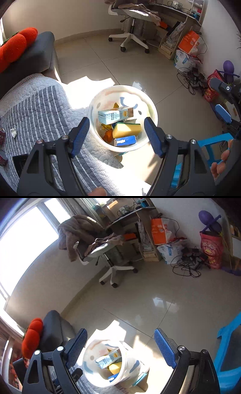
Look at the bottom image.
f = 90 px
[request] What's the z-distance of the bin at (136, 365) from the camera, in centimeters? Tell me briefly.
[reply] About 31.0 cm from the camera.
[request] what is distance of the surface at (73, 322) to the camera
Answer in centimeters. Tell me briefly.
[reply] Roughly 110.5 cm.
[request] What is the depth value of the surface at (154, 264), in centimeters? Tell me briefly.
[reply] 102.8 cm or so.
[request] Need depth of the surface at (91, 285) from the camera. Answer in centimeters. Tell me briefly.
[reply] 155.1 cm.
